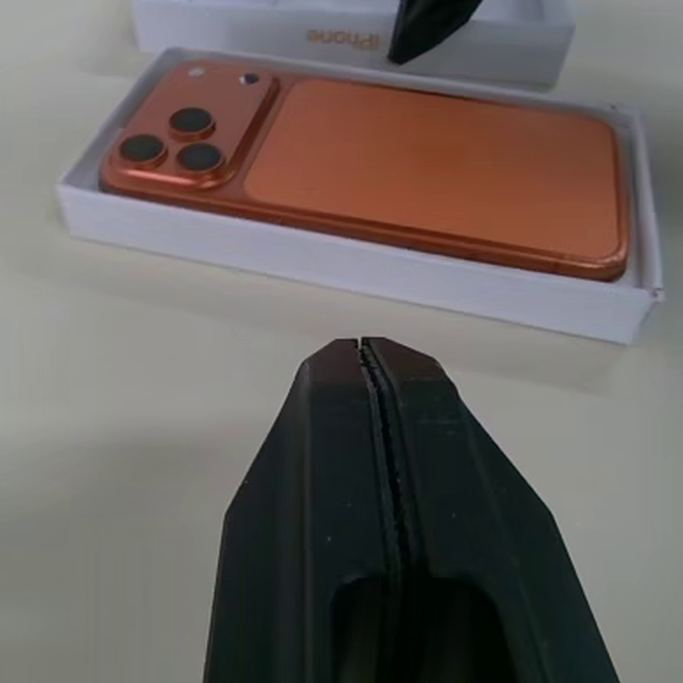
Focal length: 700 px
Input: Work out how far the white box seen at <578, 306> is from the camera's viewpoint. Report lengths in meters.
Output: 0.188 m
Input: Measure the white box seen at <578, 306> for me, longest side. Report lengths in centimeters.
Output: 17.6 cm
